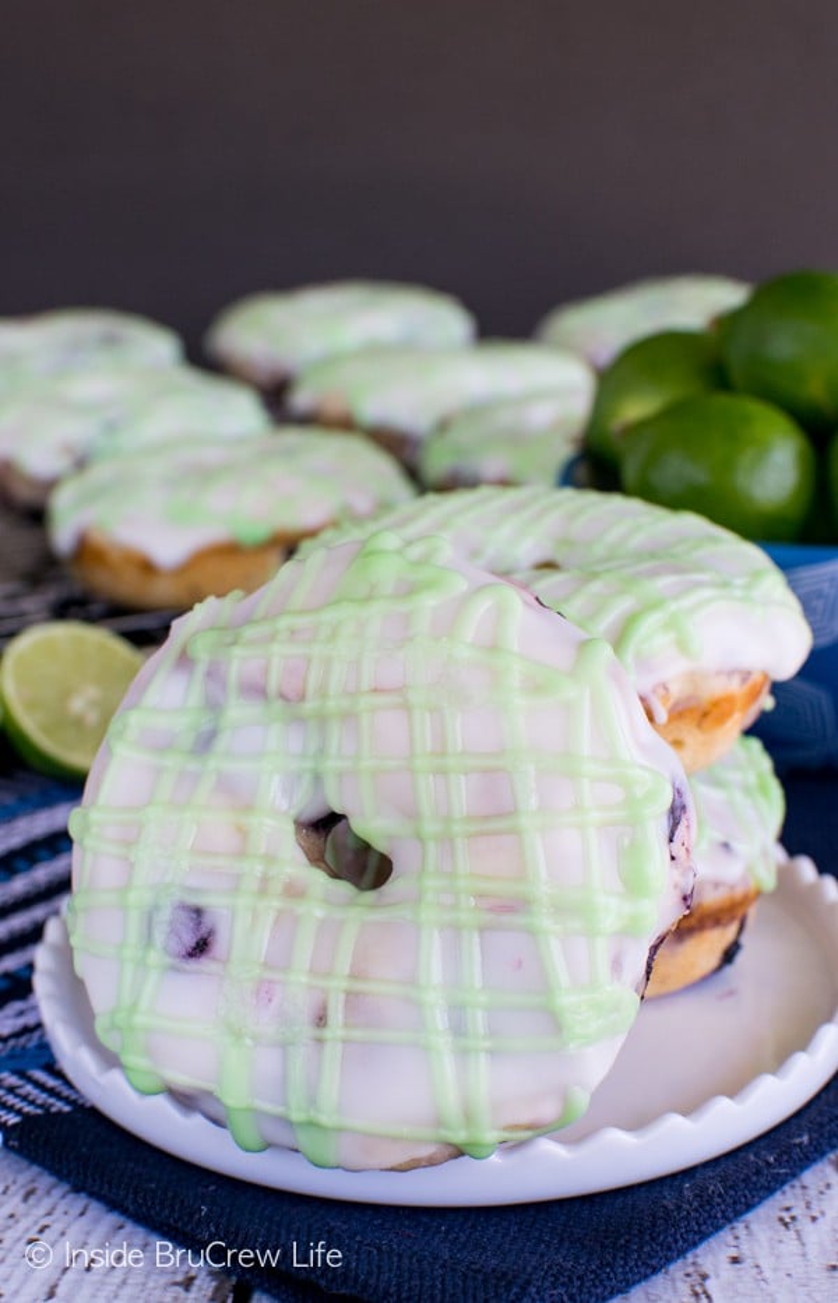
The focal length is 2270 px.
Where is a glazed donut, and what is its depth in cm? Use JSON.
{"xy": [415, 881], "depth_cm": 33.5}
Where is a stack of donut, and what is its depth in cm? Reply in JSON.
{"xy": [669, 655], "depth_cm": 37.9}
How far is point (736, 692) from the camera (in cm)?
39.2
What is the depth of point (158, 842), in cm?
34.7
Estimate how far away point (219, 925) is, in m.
0.34
